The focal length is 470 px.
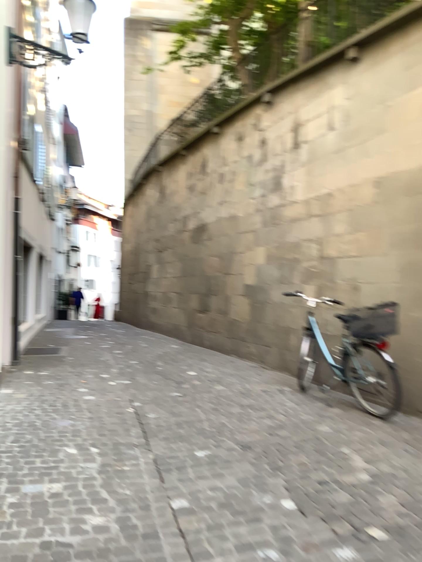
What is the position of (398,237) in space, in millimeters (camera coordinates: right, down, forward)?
(1844, -371, 4586)

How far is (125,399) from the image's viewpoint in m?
4.93

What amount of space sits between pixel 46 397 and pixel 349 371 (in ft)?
10.1

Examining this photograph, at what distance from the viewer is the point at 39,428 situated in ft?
12.7

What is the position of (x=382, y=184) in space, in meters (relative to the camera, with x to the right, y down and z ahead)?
(1.78, -0.93, 4.81)

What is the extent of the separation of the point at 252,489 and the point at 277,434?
104cm

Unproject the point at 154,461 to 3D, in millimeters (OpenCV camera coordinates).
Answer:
(-404, 1338, 3350)

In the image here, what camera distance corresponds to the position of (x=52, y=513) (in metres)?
2.51

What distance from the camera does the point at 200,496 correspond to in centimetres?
281

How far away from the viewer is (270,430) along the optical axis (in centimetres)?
399

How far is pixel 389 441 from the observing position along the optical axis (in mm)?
3715

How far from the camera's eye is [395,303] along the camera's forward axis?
4574 millimetres

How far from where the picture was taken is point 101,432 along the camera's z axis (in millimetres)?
3895

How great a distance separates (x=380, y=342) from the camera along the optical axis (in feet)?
14.0

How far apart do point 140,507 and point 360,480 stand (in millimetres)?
1406

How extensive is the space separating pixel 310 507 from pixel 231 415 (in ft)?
5.98
